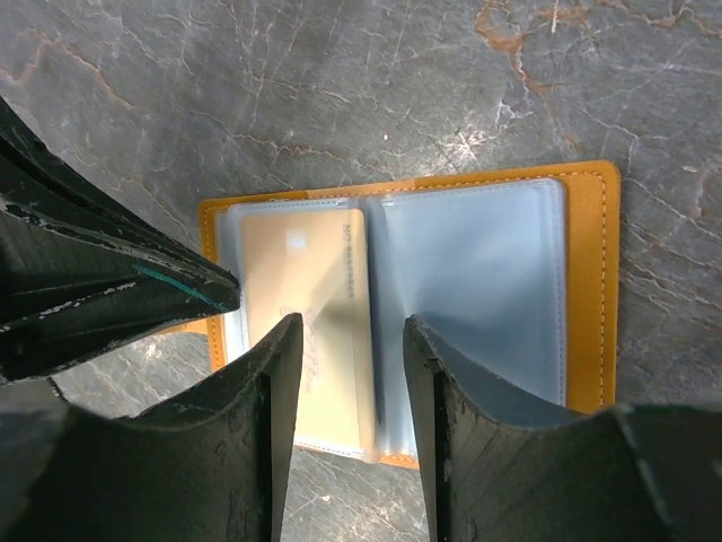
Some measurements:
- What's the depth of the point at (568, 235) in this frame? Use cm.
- I'd say 12.6 centimeters.
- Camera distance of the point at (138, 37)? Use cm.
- Approximately 19.8 centimeters.
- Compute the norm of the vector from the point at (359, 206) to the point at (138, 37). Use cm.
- I get 13.7 centimeters.
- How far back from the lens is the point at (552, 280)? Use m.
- It's roughly 0.129 meters from the lens.
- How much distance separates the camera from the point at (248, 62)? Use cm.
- Close to 17.2 centimeters.
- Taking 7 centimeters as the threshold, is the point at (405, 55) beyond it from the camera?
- yes
